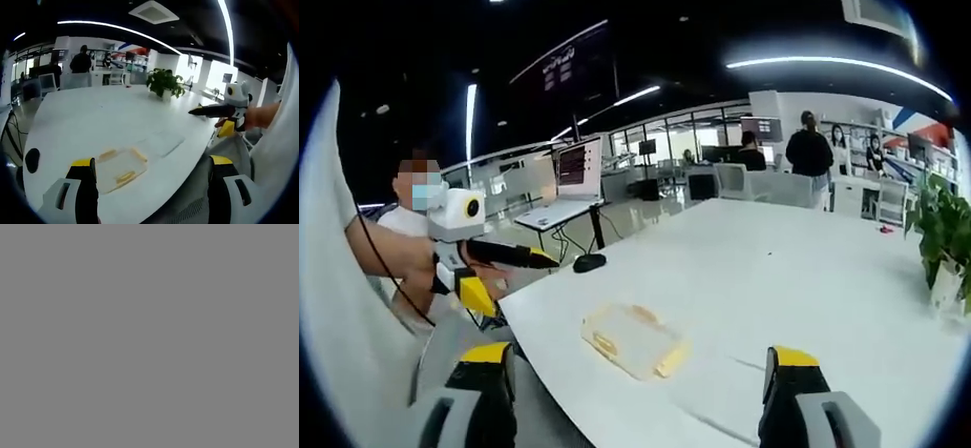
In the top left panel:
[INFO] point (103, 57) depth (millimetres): 4061
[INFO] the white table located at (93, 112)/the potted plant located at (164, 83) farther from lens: potted plant
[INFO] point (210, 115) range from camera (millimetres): 275
